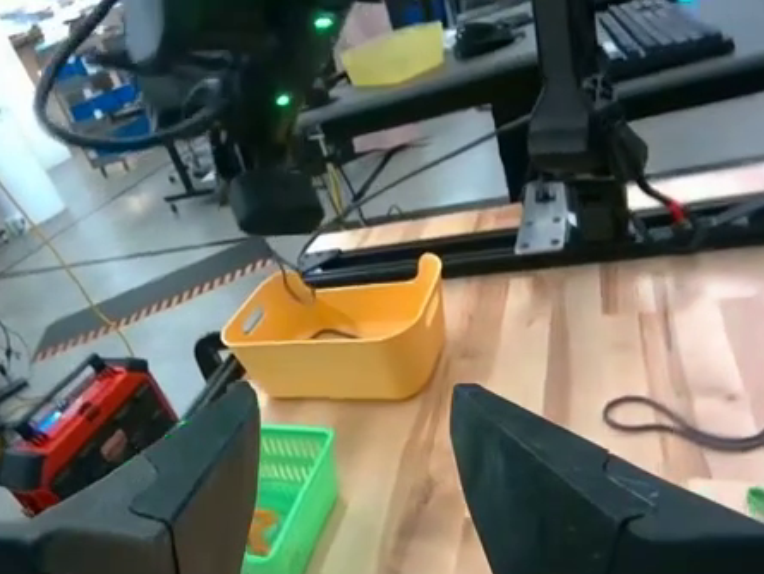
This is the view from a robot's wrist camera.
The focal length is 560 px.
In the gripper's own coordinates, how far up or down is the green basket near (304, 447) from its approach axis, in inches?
down by 7.4

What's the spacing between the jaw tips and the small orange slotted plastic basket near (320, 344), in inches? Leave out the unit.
14.3

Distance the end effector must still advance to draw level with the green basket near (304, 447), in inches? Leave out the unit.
10.5

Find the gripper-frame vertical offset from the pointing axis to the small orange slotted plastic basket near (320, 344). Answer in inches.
down by 5.3

